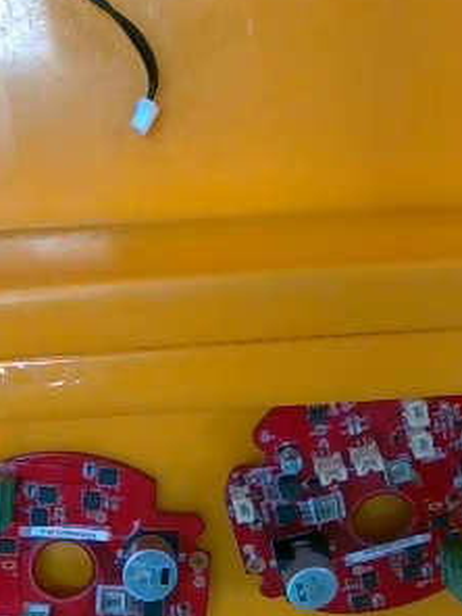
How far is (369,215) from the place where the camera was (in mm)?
238

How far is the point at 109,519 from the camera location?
0.246m

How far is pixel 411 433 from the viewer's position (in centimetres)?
23.6

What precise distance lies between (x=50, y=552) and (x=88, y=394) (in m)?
0.095

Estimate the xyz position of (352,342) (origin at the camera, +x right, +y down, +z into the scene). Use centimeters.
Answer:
(2.6, 0.8, 17.9)

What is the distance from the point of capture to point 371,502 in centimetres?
25.2

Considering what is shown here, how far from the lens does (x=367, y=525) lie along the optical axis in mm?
255

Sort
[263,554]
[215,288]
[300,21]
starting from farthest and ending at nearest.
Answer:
[263,554] → [300,21] → [215,288]

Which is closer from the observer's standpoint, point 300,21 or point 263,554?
point 300,21

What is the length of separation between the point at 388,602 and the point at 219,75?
0.171m

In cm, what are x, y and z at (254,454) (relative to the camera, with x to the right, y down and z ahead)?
(0.7, 4.5, 24.9)

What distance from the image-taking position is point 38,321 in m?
0.174

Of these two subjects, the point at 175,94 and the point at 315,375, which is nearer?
the point at 315,375

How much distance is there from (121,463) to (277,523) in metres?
0.051

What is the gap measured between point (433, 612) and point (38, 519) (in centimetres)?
13.5

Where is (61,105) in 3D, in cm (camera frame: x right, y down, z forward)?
(-4.6, -5.4, 22.7)

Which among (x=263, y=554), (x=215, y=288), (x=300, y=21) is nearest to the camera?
(x=215, y=288)

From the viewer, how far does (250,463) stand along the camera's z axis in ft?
0.794

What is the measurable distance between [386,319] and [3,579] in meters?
0.147

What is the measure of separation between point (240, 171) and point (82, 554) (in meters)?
0.126

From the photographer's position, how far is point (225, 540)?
0.834 ft

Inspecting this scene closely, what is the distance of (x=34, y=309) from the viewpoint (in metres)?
0.173

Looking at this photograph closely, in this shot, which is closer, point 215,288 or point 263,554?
point 215,288
